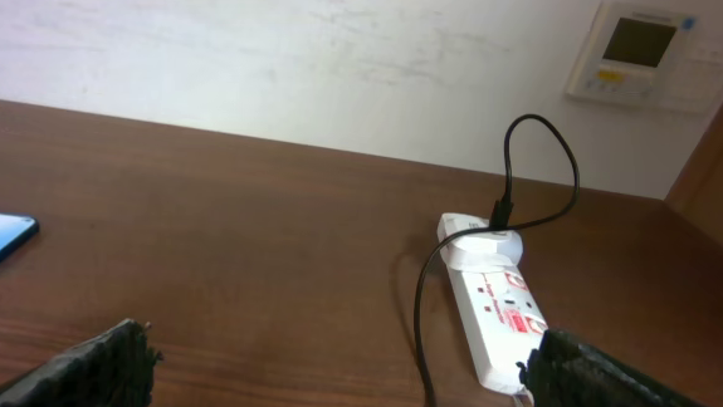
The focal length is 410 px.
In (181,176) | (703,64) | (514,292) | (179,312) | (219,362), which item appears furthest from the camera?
(703,64)

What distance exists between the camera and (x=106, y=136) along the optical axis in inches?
20.80

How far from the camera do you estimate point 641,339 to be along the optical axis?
38.1 cm

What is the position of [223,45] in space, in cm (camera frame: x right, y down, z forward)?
(-19.0, -21.6, 54.6)

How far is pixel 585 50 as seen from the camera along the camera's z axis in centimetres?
57.7

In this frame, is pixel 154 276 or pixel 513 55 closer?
pixel 154 276

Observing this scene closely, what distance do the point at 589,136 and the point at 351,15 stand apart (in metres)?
0.407

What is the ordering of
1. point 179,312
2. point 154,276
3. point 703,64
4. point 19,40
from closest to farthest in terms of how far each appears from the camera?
point 179,312
point 154,276
point 19,40
point 703,64

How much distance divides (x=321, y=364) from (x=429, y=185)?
0.345 meters

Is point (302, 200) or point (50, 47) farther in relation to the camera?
point (50, 47)

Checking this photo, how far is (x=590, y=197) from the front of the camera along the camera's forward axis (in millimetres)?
648

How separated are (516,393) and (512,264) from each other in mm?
119

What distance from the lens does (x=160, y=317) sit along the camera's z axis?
29.7 cm

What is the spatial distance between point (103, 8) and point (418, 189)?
0.482m

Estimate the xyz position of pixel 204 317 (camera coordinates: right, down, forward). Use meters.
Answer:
(-0.119, 0.086, 0.305)

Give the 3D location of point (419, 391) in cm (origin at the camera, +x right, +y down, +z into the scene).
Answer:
(4.0, 13.1, 28.7)

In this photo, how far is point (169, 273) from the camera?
33.7 centimetres

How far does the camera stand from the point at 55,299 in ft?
0.958

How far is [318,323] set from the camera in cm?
32.2

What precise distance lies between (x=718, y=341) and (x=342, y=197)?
399mm

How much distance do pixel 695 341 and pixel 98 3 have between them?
77.4 cm

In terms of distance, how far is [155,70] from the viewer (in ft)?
1.829

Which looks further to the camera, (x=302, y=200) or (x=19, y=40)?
(x=19, y=40)
